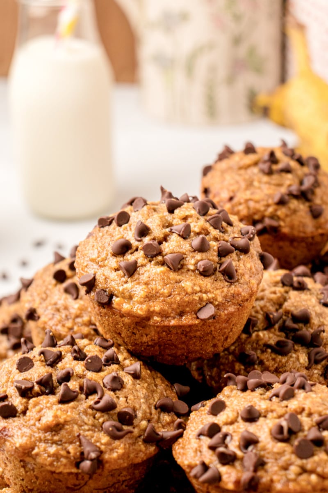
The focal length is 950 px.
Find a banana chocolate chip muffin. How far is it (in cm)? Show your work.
Position in the image: (171, 276)
Opposite edges: (77, 268), (258, 285)
Span in the image = √((258 − 77)² + (285 − 268)²) = 182 px
Physical span ≈ 6.4 cm
Depth = focal length × physical span ÷ span in the image = 950 × 6.4 ÷ 182 = 33.4 cm
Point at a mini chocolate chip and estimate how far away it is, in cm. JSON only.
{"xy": [115, 429], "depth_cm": 30.6}
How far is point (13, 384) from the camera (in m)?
0.32
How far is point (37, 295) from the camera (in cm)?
38.4
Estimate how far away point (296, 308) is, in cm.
36.0
